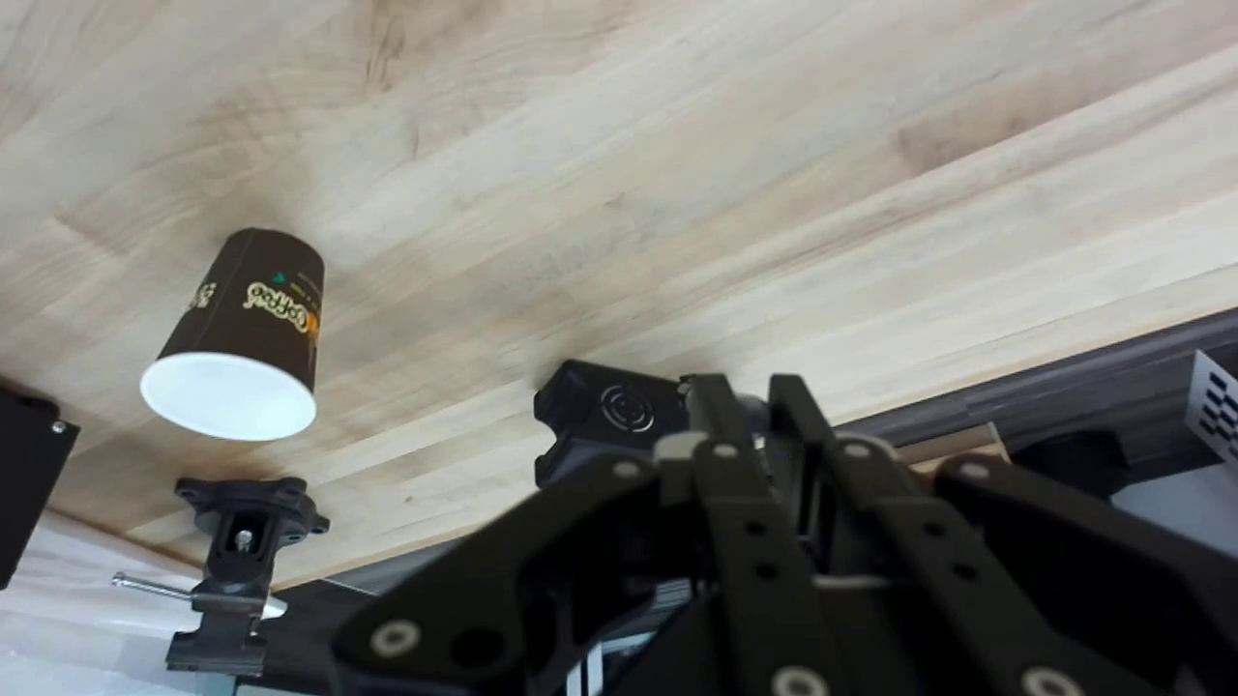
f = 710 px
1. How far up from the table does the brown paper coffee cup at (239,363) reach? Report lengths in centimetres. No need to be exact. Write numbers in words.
eleven centimetres
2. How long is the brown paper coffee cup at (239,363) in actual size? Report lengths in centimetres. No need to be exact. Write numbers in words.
thirteen centimetres
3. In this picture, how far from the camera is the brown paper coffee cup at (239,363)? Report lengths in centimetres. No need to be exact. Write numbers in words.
thirty-seven centimetres
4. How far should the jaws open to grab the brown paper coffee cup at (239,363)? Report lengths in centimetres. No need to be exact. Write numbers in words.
eight centimetres
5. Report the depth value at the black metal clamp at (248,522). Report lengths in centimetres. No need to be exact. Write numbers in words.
sixty-nine centimetres
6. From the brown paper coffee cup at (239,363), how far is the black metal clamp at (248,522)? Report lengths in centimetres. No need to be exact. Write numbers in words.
thirty-nine centimetres
